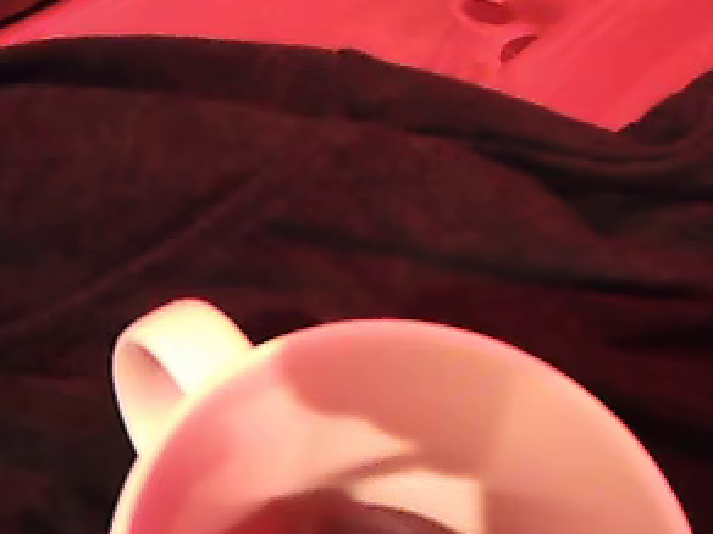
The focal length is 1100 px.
> Would the cup located at <560, 479> be farther from the viewpoint than point <482, 237>? True or false?
False.
> What is the depth value of point <189, 142>?
About 24cm.
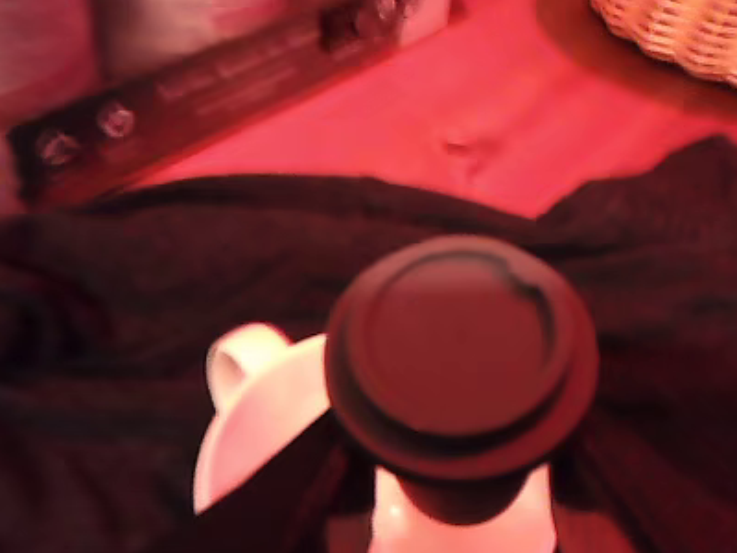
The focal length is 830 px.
> Would point <150, 365> be farther from the viewpoint than the table located at <474, 104>? True or false?
False.
> What is the depth value of the dark coffee capsule located at <459, 354>?
About 9cm.
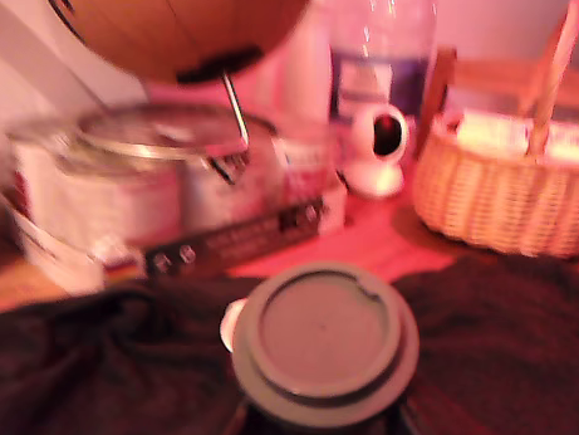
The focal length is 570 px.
> Would point <384, 236> be farther from the viewpoint than the globe located at <172, 4>? True or false?
True.
> What is the depth value of point <268, 76>?
About 77cm.
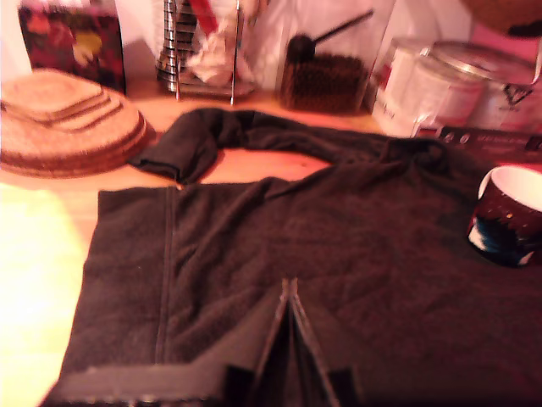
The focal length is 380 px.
> Would the dark cloth located at <279, 246> be farther from the viewpoint than the floral box located at <72, 42>? True or false?
False.
> What is the depth value of the cup located at <509, 215>?
About 37cm.
